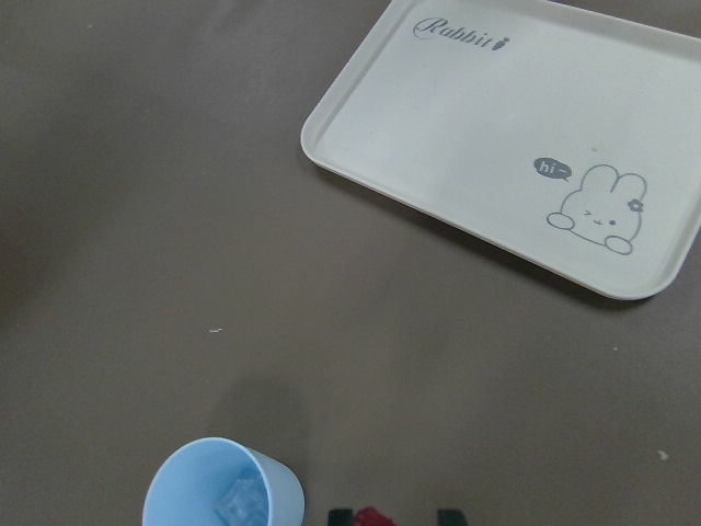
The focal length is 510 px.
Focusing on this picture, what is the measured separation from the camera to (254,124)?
47.7 centimetres

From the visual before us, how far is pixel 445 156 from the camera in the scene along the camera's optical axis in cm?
41.2

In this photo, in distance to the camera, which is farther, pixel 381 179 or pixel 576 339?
pixel 381 179

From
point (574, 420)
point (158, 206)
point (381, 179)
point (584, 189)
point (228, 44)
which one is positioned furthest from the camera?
point (228, 44)

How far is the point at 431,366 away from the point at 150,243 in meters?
0.270

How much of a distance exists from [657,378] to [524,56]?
276mm

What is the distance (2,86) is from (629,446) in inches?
28.52

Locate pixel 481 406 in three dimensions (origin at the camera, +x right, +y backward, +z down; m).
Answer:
(0.086, -0.335, 0.096)

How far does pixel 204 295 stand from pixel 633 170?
0.344 m

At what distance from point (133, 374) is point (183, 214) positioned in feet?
0.473

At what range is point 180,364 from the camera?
40.0 cm

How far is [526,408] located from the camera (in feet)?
1.075

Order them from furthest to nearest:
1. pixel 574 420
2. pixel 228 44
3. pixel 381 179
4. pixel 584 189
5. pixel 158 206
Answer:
pixel 228 44 > pixel 158 206 > pixel 381 179 > pixel 584 189 > pixel 574 420

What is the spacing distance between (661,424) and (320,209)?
0.925ft

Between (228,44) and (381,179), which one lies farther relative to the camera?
(228,44)

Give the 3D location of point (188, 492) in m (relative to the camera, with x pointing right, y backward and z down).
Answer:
(-0.098, -0.306, 0.140)

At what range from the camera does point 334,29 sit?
49.8 centimetres

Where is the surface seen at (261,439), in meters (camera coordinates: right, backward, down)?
(-0.065, -0.361, 0.127)

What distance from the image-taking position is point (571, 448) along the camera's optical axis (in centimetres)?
31.3

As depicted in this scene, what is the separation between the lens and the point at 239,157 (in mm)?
466

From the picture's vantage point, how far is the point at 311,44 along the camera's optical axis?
498 millimetres

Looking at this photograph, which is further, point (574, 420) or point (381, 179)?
point (381, 179)

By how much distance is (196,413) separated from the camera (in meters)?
0.381
